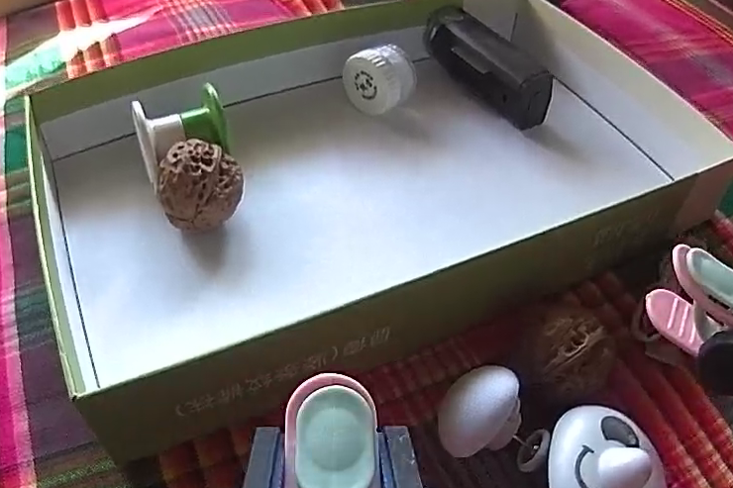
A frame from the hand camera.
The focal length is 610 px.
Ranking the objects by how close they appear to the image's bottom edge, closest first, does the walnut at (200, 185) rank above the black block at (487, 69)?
yes
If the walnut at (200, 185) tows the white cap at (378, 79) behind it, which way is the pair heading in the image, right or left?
left
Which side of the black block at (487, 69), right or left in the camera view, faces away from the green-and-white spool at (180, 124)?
right
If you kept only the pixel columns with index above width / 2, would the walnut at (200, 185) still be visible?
no
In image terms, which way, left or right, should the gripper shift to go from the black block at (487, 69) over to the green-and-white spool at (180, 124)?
left
